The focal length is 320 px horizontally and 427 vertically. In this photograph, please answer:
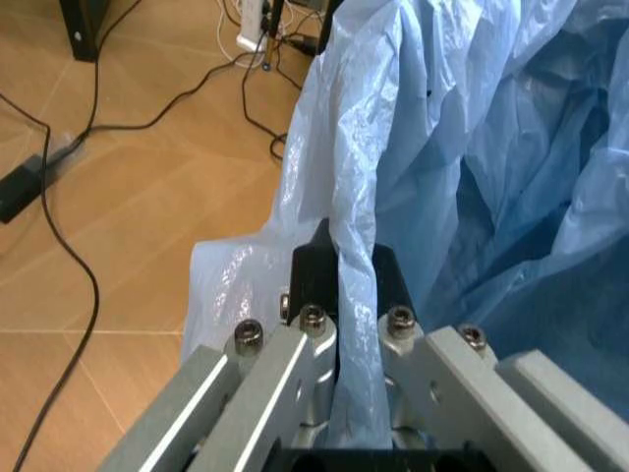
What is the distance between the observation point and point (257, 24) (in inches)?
43.64

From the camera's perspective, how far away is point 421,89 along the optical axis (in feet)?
0.420

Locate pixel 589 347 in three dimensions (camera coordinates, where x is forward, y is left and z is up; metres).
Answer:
(0.173, -0.149, -0.044)

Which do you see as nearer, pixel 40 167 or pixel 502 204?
pixel 502 204

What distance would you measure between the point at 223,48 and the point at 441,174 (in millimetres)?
1153

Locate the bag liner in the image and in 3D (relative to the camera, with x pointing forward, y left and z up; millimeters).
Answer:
(442, 147), at (150, -60, 32)

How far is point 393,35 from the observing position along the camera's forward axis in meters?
0.110

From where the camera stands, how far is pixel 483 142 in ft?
0.599

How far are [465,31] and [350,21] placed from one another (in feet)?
0.152

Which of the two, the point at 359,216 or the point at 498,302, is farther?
the point at 498,302

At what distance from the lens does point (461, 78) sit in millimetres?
133

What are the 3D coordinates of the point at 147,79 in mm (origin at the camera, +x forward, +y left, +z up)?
(962, 508, 365)

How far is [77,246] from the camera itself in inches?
26.26

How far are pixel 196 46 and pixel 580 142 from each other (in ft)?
3.867

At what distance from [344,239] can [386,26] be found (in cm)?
6.0

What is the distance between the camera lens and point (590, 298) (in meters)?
0.167

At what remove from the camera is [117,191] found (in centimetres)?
75.2
